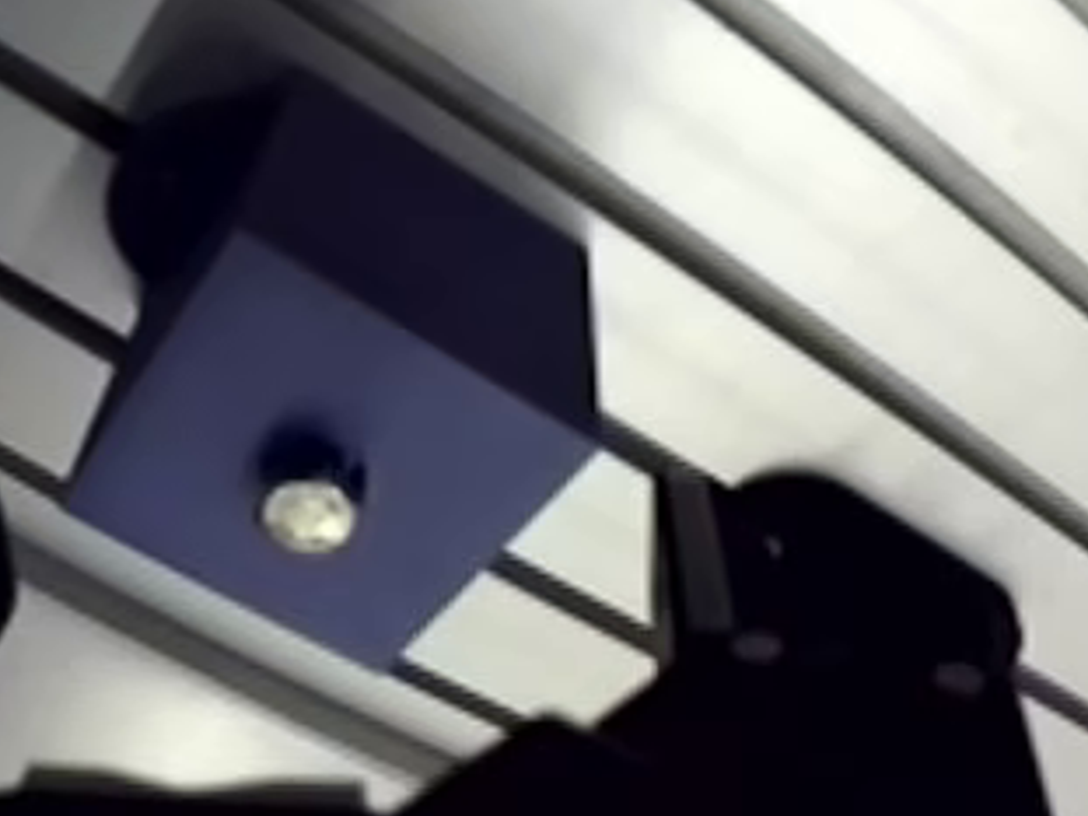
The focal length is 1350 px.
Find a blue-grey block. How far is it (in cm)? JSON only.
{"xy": [365, 313], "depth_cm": 22.0}
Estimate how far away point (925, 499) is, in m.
0.334
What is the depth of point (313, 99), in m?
0.259
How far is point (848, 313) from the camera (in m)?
0.303
